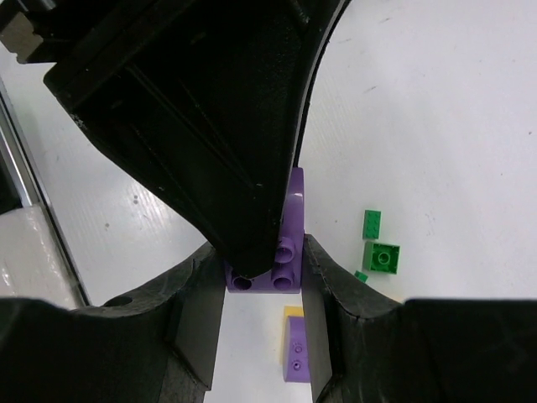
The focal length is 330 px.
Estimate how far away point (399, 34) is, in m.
0.395
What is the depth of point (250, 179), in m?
0.099
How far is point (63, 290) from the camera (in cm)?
34.3
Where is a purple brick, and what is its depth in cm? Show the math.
Position in the image: (295, 348)
Edges: (291, 316), (297, 381)
Apparent span = √((297 − 291)² + (381 − 316)²) = 65 px
Real span ≈ 5.9 cm
Distance = focal length × real span / apparent span = 330 × 5.9 / 65 = 30.0 cm
